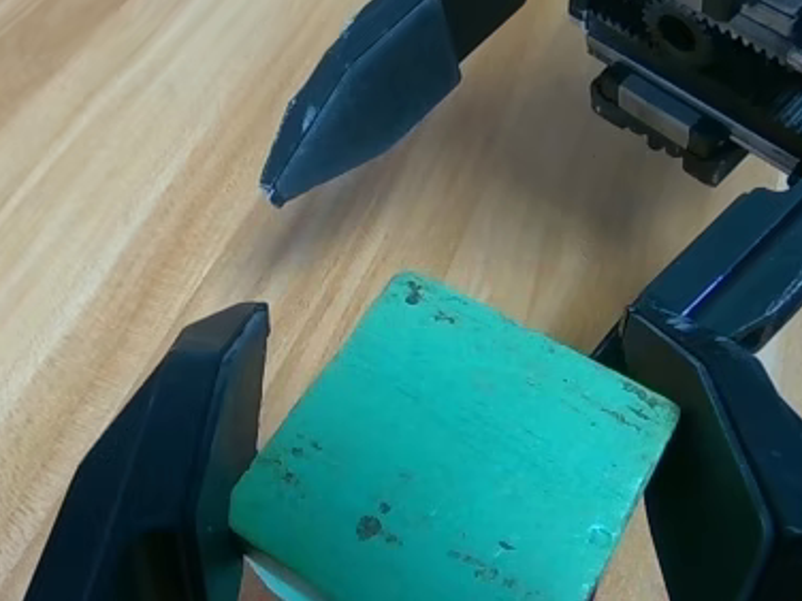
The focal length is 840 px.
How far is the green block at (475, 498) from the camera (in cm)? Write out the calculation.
Actual size ≈ 3.9 cm
Edge pixels: (294, 407), (606, 565)
Size in the image = √((606 − 294)² + (565 − 407)²) = 350 px
Distance = focal length × actual size / size in the image = 840 × 3.9 / 350 = 9.4 cm
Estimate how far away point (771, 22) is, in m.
0.143
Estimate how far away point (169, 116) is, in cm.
25.7
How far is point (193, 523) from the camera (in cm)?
8.0
